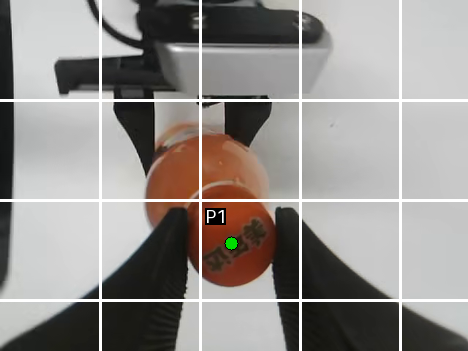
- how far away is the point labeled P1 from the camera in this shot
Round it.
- 4 inches
